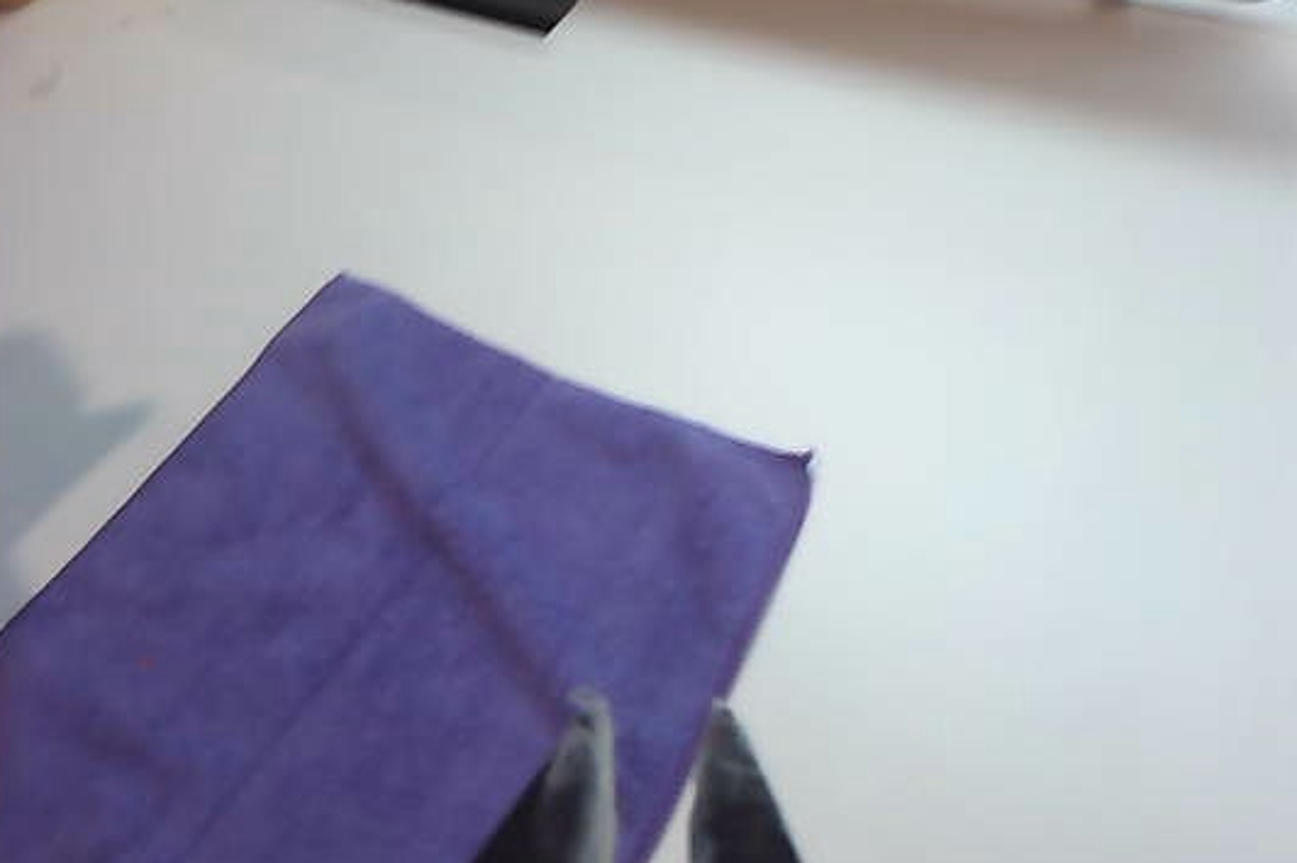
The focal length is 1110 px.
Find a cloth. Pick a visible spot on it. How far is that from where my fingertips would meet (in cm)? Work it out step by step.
Where the fingertips would meet: pixel (661, 716), depth ≈ 9.6 cm
Cloth: pixel (386, 530), depth ≈ 48.7 cm
Ahead = object depth - fingertip depth = 48.7 - 9.6 = 39.1 cm
Right of the fingertips ≈ -15.7 cm
Down from the fingertips ≈ 7.1 cm
Distance = √(ahead² + right² + down²) = √(39.1² + (-15.7)² + 7.1²) = 42.7 cm
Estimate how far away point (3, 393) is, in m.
0.576
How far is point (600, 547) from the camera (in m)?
0.466
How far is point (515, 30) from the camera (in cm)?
72.0
